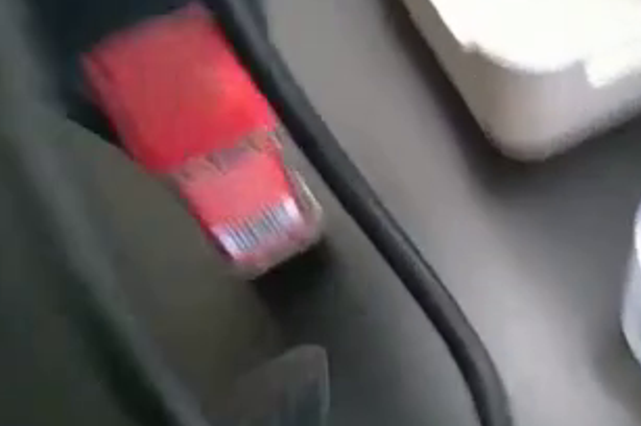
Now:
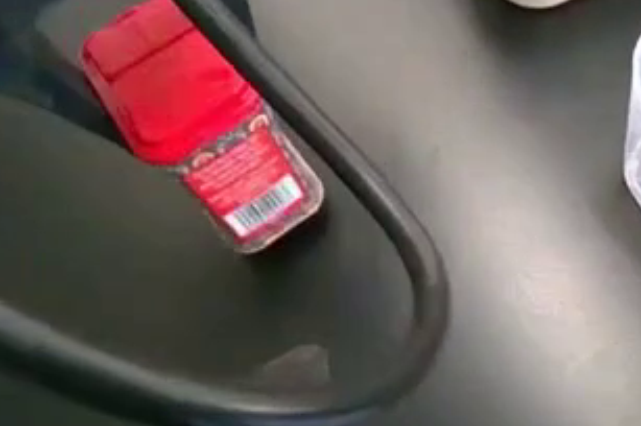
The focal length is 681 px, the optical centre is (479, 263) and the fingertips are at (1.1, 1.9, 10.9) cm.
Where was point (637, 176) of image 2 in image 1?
[637, 335]
